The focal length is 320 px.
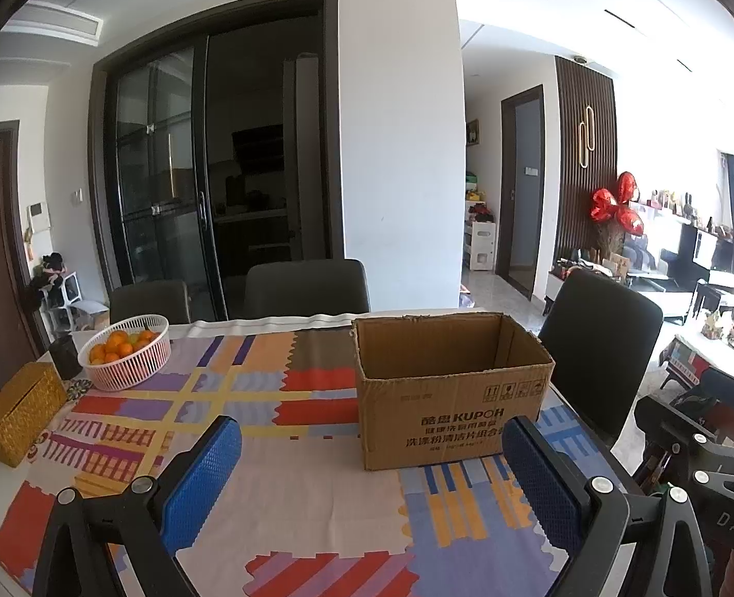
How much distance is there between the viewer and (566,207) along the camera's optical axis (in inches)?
86.69

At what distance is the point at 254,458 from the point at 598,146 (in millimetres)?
3078

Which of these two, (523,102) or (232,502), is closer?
(232,502)

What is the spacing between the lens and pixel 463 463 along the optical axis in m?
0.37

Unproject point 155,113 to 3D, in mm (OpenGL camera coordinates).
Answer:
(-1221, 1112, -1305)

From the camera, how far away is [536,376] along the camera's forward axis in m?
0.32

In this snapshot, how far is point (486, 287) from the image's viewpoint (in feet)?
10.58

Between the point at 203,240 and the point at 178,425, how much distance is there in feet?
4.61

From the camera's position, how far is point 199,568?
215mm

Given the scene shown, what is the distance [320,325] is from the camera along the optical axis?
783 millimetres

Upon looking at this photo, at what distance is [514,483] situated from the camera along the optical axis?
0.33 metres

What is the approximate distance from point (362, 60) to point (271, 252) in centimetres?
185.3

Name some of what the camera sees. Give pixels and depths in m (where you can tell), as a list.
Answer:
- table [306, 485]: 0.346 m
- open brown cardboard box [453, 390]: 0.320 m
- woven yellow box [17, 411]
- dark cup [65, 357]

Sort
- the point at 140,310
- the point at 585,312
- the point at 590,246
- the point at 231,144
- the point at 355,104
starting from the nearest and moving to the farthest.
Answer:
the point at 585,312 < the point at 140,310 < the point at 355,104 < the point at 231,144 < the point at 590,246

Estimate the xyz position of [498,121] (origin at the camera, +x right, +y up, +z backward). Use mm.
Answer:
(1517, 2124, -3092)

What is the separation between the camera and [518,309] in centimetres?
270.5

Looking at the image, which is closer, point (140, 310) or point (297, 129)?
point (140, 310)

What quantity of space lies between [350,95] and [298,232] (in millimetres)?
815
